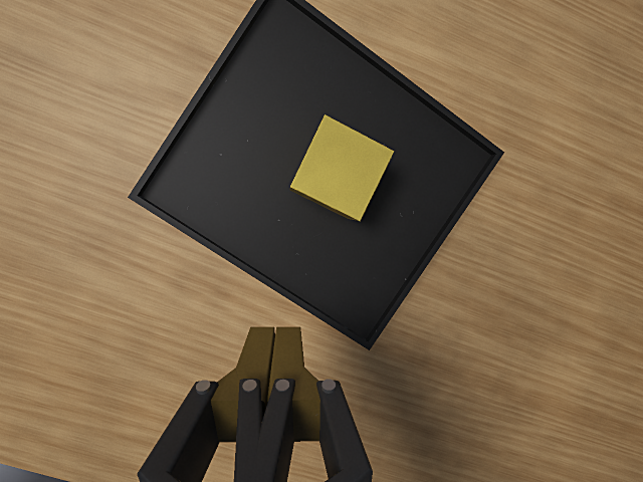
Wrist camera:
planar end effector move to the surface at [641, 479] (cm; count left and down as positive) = -29.7, 22.1
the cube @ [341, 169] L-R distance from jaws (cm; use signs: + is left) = -3.3
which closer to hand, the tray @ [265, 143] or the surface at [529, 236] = tray @ [265, 143]
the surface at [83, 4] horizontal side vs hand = left
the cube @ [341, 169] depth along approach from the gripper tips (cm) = 9.9
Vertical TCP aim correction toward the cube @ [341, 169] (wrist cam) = up
